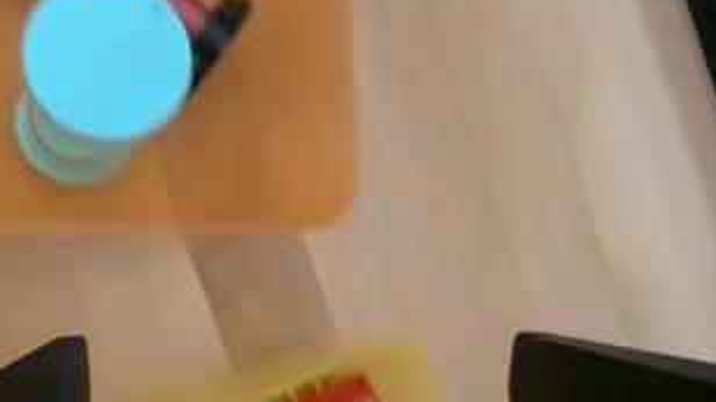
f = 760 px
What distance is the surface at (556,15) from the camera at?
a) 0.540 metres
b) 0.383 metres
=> b) 0.383 metres
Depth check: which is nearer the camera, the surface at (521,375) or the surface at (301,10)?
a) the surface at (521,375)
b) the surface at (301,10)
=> a) the surface at (521,375)
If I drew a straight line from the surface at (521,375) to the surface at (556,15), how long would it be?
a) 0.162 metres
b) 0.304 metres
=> b) 0.304 metres
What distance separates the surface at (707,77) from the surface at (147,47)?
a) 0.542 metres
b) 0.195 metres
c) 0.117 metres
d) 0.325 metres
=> d) 0.325 metres
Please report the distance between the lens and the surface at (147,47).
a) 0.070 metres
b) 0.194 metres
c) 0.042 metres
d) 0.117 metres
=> b) 0.194 metres
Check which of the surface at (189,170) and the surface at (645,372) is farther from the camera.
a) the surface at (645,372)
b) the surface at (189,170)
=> b) the surface at (189,170)
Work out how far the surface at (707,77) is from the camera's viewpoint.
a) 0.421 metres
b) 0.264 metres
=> a) 0.421 metres
